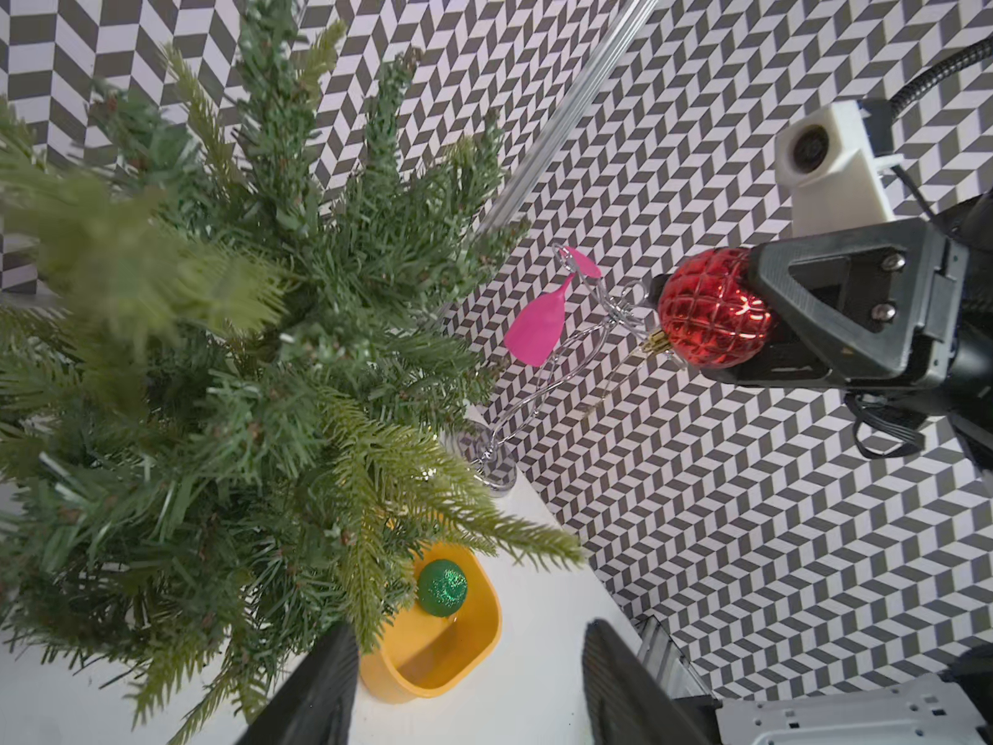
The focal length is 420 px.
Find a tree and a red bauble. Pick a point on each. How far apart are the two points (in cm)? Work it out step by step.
Tree: at (223, 510), depth: about 18.5 cm
Red bauble: at (715, 319), depth: about 19.0 cm
Gap in the image plane: about 23.6 cm
Depth gap = 19.0 - 18.5 = 0.5 cm
Distance = sqrt(gap in the image plane^2 + depth gap^2) = sqrt(23.6^2 + 0.5^2) = 23.6 cm
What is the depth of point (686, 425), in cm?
66.9
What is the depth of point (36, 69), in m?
0.335
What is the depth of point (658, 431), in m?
0.691
